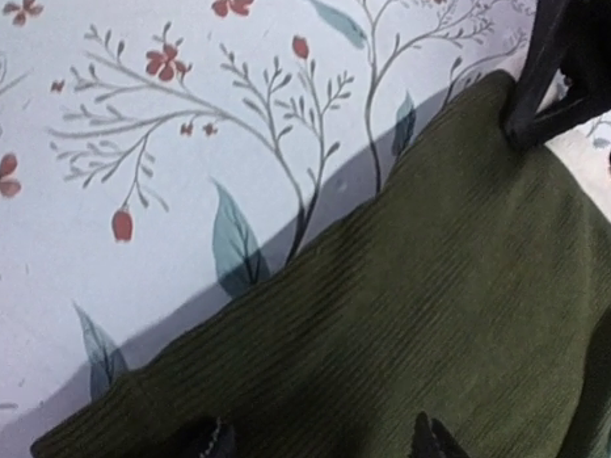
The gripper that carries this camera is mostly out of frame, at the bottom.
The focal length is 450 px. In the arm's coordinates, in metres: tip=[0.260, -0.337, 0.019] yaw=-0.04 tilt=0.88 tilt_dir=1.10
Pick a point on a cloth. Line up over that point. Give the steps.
Cloth: at (479, 301)
Going straight down, the gripper lands at: (310, 434)
Error right in the image ~ 0.062 m
Error up in the image ~ 0.037 m
Image right, in the arm's axes = (cos(yaw), sin(yaw)) = (cos(-0.04), sin(-0.04)) = (0.999, -0.040)
Image up, in the arm's axes = (-sin(yaw), cos(yaw)) = (0.040, 0.999)
Move = error right * image right + error up * image up = 0.062 * (0.999, -0.040) + 0.037 * (0.040, 0.999) = (0.063, 0.034) m
New position = tip + move = (0.260, -0.337) + (0.063, 0.034) = (0.323, -0.303) m
Length of the move = sqrt(0.063**2 + 0.034**2) = 0.072 m
Lined up to begin with (within 0.02 m)? 0.072 >= 0.02, so no
